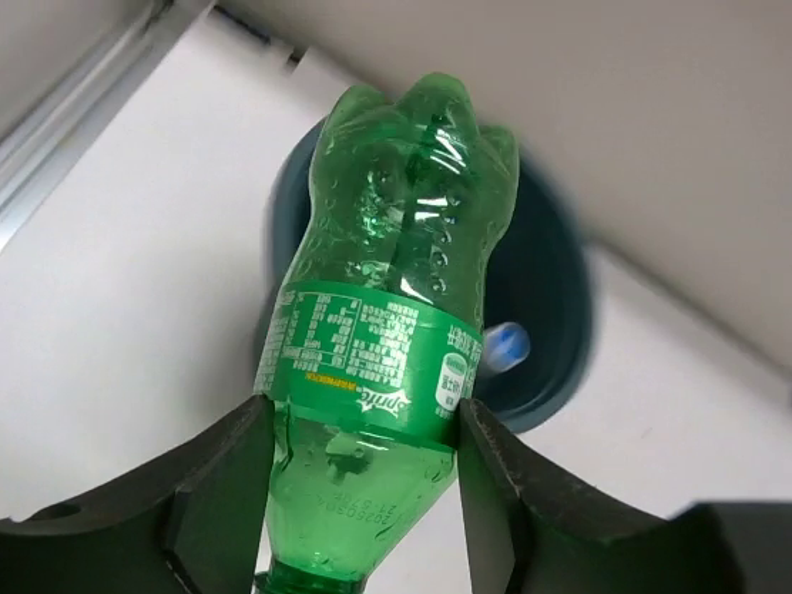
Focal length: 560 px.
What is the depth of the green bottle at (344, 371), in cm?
15.1
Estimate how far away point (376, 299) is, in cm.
14.0
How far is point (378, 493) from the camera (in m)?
0.136
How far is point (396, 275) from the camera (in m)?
0.142
